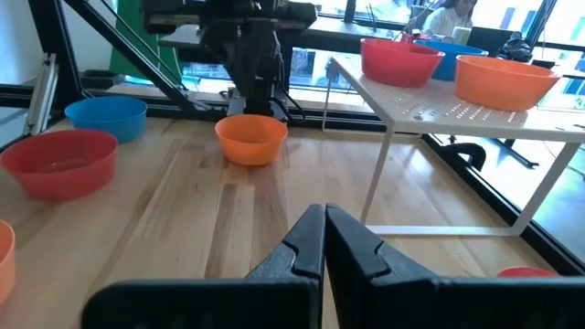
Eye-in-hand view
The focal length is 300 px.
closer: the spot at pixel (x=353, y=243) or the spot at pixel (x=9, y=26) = spot at pixel (x=353, y=243)
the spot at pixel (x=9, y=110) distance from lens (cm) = 55.1
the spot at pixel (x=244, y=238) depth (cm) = 34.1
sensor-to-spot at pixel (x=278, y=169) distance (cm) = 47.9
